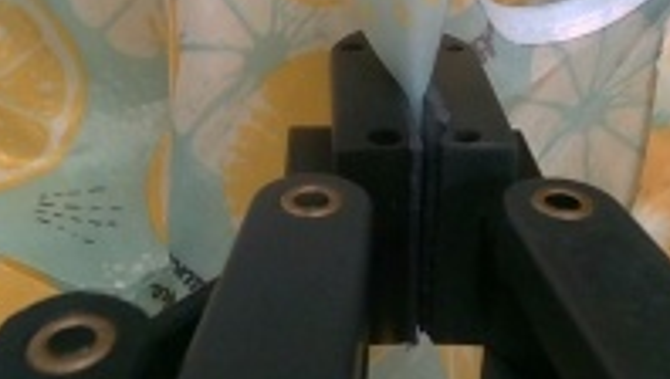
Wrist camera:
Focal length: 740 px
Operator: For the log: distance between point (25, 214) and point (539, 21) in cm? Roughly is fine. Spell it out.
Robot: eleven centimetres
Operator: From the camera's point of view, which is nearer: point (495, 116) or point (153, 120)?
Robot: point (495, 116)
Operator: I'd like the distance from the camera to point (147, 211). Measure in cm. Roughly is fine. Spell it out.
Robot: fifteen centimetres
Operator: Could you check if point (350, 235) is closer to the camera than 4 centimetres? Reply YES or NO.
Robot: NO
Operator: What depth does the camera see point (25, 214) at in cm? Roughly is fine. Spell it out.
Robot: fifteen centimetres
